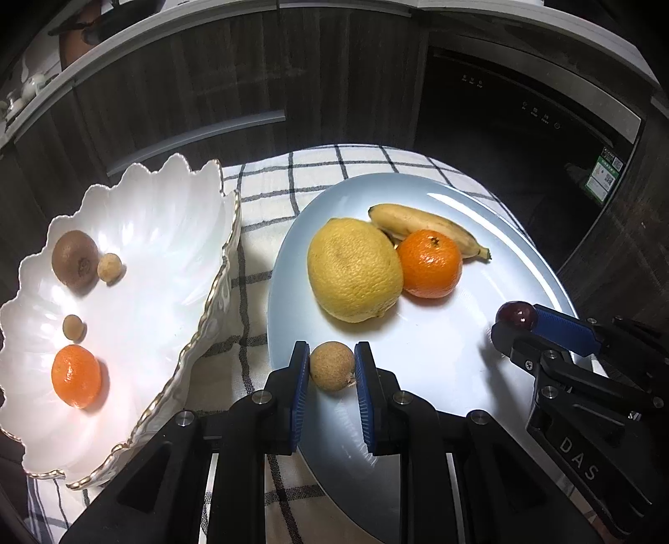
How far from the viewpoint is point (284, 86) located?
531 mm

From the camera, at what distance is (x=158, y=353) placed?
0.475 feet

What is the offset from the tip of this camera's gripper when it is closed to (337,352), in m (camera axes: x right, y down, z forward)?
(0.003, -0.004, -0.018)

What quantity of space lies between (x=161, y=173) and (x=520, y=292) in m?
0.35

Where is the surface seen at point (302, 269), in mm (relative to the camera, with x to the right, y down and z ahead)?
(-20, -10, 175)

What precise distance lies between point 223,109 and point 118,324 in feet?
2.11

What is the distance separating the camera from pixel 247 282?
7.45 inches

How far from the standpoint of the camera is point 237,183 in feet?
0.89

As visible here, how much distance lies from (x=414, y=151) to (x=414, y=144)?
0.082 feet

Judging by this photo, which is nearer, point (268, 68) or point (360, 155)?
point (360, 155)

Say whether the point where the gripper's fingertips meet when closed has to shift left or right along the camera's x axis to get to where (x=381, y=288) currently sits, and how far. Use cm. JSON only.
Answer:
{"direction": "right", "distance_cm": 2.6}

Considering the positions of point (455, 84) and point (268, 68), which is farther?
point (268, 68)

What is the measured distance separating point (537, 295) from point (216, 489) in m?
0.24

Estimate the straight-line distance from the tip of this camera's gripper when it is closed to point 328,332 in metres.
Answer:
0.03

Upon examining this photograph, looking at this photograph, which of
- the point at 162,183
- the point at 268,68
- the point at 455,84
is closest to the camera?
the point at 162,183

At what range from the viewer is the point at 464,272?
188mm

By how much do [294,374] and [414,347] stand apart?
9.1 cm

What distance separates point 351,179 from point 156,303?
0.663ft

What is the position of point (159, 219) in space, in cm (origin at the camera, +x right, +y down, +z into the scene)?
(-17.4, -6.6, 21.1)

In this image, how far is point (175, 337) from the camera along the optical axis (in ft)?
0.50

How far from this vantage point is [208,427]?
66 mm

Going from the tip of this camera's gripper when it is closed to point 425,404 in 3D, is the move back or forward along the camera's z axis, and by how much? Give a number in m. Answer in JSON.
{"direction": "back", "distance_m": 0.057}

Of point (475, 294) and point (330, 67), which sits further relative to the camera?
point (330, 67)

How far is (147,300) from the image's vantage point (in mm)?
170

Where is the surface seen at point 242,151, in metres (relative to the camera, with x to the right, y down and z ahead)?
(-0.263, -0.391, 0.656)

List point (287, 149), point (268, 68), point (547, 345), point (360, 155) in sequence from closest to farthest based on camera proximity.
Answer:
point (547, 345) < point (360, 155) < point (268, 68) < point (287, 149)

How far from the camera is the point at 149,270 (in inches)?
7.44
